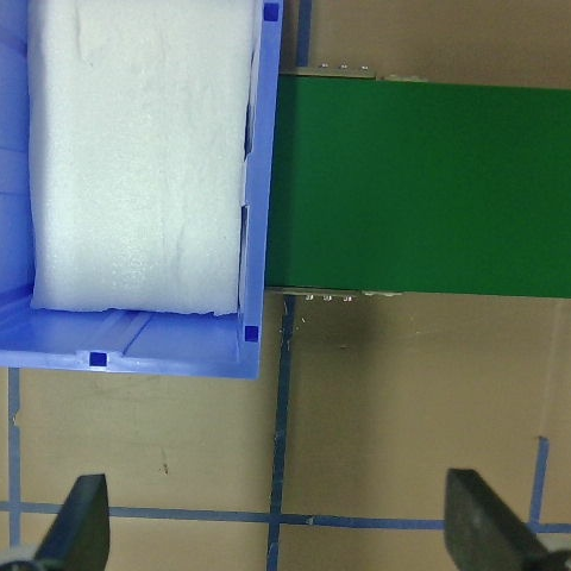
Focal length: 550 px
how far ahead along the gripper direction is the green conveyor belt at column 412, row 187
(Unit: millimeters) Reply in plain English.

Counting only the direction the gripper points, the green conveyor belt at column 412, row 187 is ahead of the jaw tips by 250 mm.

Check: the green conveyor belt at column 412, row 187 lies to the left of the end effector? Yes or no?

No.

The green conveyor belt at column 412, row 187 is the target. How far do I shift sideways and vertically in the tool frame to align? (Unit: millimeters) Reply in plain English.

To line the gripper up with the green conveyor belt at column 412, row 187 in its own frame, it should move 117 mm to the right and 102 mm up.

